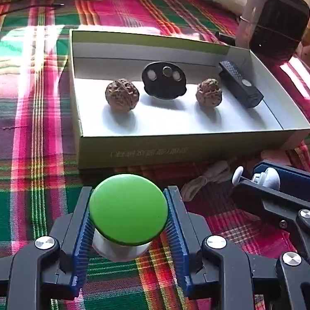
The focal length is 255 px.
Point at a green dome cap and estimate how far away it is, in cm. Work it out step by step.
Pixel: (128, 210)
Opposite edges: (88, 210), (168, 210)
Size in the image = 168 − 88 = 80 px
Real size ≈ 3.3 cm
Distance = focal length × real size / size in the image = 255 × 3.3 / 80 = 10.5 cm
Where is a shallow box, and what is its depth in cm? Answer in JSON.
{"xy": [170, 146], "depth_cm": 17.9}
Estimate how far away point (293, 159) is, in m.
0.237
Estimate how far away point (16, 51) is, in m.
0.262
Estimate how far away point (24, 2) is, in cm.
36.4
